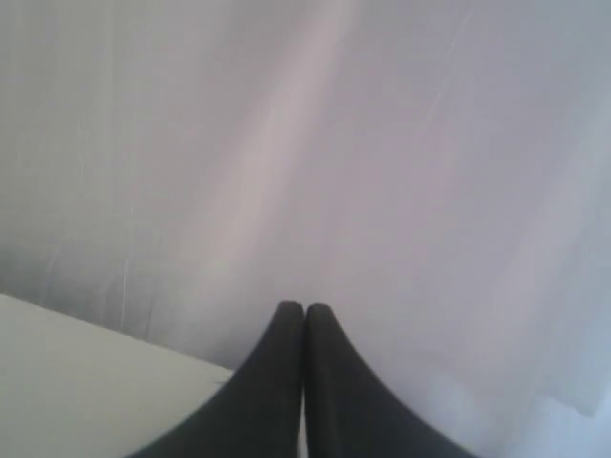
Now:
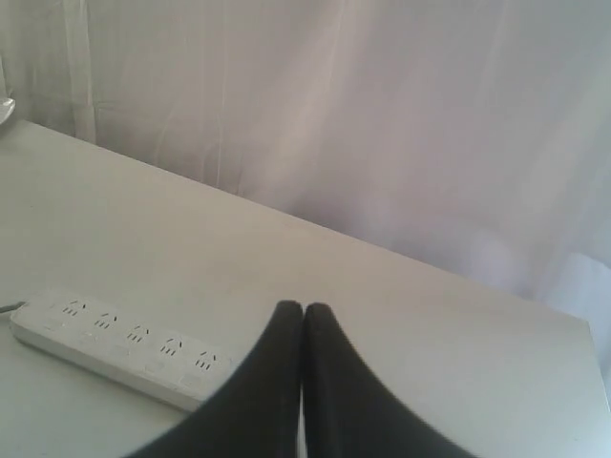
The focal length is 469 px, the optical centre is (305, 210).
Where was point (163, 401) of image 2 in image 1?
out of view
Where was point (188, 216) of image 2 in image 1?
[78, 376]
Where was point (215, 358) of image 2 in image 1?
out of view
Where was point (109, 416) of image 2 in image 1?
out of view
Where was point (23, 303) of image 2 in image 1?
out of view
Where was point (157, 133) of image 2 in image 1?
[44, 257]
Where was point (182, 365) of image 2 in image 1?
out of view
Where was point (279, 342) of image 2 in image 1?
on the gripper
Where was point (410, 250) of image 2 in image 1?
hidden
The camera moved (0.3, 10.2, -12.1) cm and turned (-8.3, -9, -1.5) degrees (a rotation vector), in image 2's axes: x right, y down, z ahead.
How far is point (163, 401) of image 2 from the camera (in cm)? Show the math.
Match in image 1: out of view, so can't triangulate
Depth ≈ 44.1 cm
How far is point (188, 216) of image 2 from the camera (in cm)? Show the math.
Match in image 1: (78, 376)
Lens distortion: small
Corrected for the turn = (78, 376) rotated by (8.3, 9, 1.5) degrees = (167, 291)
Shift in y = 291 - 216 = 75 px
Pixels from centre = 291 - 210 = 81 px
Depth = (focal length · move down - pixels from centre · move ahead) / shift = (469 · 10.2 - 81 · (-12.1)) / 75 = (4783.8 - (-980.1)) / 75 = 5763.9 / 75 = 76.9 cm
